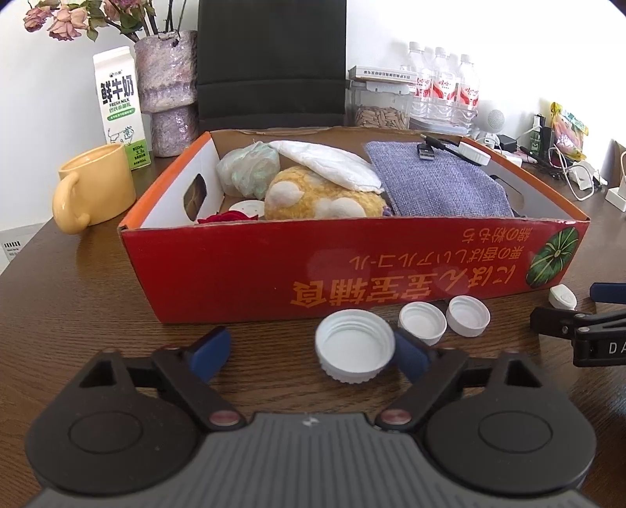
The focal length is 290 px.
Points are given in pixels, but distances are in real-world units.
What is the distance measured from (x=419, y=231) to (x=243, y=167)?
193mm

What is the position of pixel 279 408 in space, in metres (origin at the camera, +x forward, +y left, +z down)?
(0.128, 0.015, 0.071)

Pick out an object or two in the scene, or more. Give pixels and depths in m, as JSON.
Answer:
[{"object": "table", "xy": [78, 313], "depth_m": 0.169}, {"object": "red box", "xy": [352, 270], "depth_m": 0.149}]

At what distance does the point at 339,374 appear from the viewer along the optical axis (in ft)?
0.436

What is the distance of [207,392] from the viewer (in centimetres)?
6.8

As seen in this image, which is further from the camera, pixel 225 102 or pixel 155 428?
pixel 225 102

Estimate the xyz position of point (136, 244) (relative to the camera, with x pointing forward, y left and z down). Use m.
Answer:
(0.126, 0.086, -0.008)

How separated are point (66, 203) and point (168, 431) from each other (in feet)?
0.940

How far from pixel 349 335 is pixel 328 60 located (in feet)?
1.452

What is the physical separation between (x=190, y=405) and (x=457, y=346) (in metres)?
0.151

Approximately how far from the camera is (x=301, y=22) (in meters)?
0.356

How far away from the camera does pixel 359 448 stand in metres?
0.049

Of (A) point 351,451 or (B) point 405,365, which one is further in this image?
(B) point 405,365

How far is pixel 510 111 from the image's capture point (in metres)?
0.544

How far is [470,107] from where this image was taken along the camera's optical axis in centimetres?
50.2

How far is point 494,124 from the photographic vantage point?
51.2cm

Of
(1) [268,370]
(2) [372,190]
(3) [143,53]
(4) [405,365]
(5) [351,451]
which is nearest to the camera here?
(5) [351,451]

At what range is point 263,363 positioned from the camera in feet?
0.489
